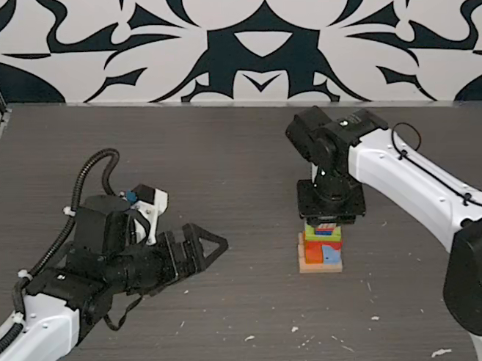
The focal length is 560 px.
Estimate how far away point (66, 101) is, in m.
1.282
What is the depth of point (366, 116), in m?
0.719
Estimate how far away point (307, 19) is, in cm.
112.3
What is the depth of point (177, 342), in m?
0.904
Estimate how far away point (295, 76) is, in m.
1.233
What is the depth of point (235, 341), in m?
0.899
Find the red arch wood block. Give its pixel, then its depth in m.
(314, 251), 0.971 m
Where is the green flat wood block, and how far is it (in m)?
(310, 232), 0.941 m
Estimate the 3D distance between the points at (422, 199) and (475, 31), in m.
0.685
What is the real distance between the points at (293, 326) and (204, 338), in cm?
14.7
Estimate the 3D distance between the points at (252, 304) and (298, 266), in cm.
10.7
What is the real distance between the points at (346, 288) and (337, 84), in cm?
48.8
